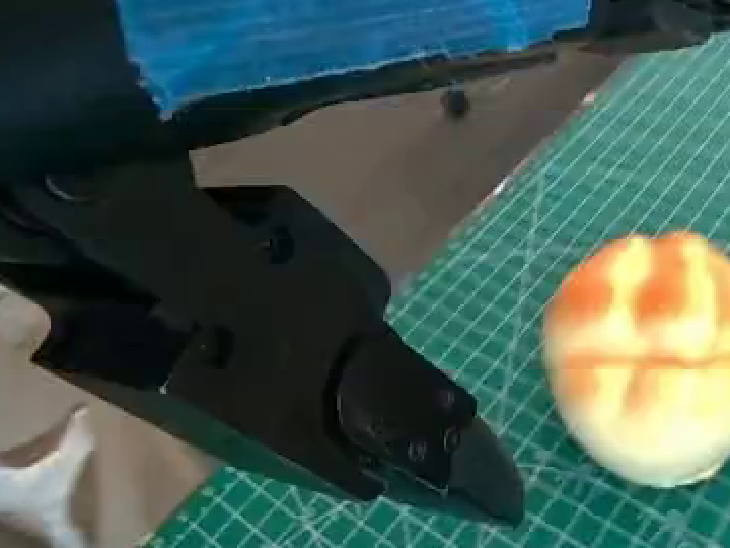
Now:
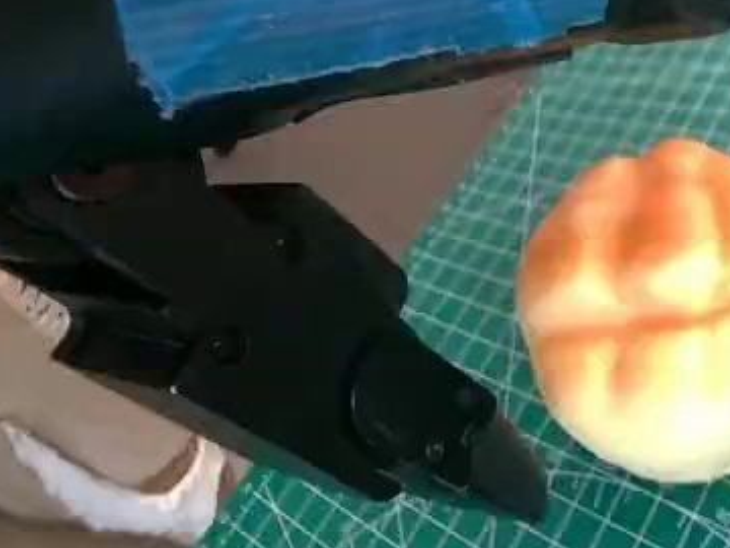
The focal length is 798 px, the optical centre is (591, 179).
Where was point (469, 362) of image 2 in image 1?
[469, 373]
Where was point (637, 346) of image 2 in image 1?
[647, 375]
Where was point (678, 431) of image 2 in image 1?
[666, 440]
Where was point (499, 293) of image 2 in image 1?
[500, 322]
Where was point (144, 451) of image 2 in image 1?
[19, 419]
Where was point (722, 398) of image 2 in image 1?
[702, 422]
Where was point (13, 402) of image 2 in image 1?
out of view
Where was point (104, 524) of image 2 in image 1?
out of view
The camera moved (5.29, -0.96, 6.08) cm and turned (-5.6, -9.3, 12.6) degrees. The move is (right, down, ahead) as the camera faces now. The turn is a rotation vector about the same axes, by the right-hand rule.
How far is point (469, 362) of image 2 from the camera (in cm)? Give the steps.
Same point in image 1: (469, 373)
Lens distortion: small
Corrected for the turn = (469, 373) rotated by (5.6, 9.3, -12.6) degrees = (635, 299)
Shift in x = 635 - 469 = 166 px
Pixels from centre = 635 - 591 = 44 px
Depth = (focal length · move right - pixels from centre · move ahead) / shift = (798 · 5.29 - 44 · 6.08) / 166 = (4221.42 - 267.52) / 166 = 3953.9 / 166 = 23.8 cm
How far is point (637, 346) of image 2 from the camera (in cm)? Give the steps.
Same point in image 1: (647, 375)
Lens distortion: small
Corrected for the turn = (647, 375) rotated by (5.6, 9.3, -12.6) degrees = (810, 268)
Shift in x = 810 - 637 = 173 px
Pixels from centre = 810 - 591 = 219 px
Depth = (focal length · move right - pixels from centre · move ahead) / shift = (798 · 5.29 - 219 · 6.08) / 173 = (4221.42 - 1331.52) / 173 = 2889.9 / 173 = 16.7 cm
